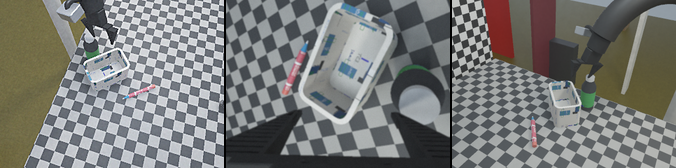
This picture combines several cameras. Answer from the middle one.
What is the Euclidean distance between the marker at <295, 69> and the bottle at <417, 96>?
About 25.2 cm, straight-line.

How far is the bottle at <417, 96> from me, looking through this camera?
It's 12.0 cm away.

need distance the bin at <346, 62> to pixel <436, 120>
The distance is about 17.3 cm.

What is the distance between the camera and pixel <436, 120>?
23.6 cm.

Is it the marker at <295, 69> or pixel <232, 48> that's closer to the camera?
The marker at <295, 69> is closest.

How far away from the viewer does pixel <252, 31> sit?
Roughly 36.9 cm from the viewpoint.

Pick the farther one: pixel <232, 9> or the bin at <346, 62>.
It's pixel <232, 9>.

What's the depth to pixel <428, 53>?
I'd estimate 22.4 cm.

